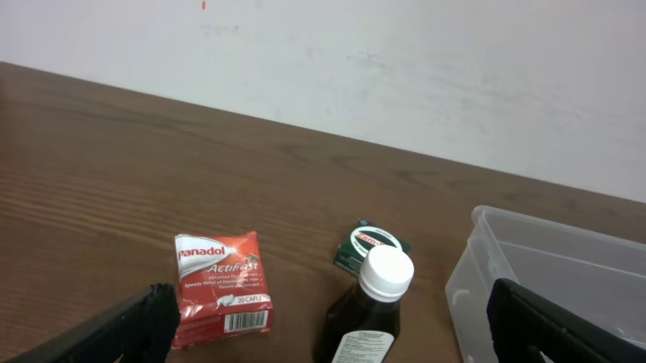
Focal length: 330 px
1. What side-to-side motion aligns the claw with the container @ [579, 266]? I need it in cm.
25.4 centimetres to the right
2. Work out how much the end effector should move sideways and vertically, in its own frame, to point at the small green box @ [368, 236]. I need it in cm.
4.6 centimetres to the right / 13.3 centimetres down
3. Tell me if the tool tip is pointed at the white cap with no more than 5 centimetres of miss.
no
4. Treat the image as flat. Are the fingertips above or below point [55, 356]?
above
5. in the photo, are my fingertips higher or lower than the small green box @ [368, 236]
lower
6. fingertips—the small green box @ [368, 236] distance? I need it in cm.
25.9 centimetres
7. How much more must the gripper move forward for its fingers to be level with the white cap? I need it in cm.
8.2 centimetres
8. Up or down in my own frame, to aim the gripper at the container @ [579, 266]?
down
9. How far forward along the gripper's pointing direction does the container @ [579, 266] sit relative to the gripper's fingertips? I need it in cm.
18.4 centimetres
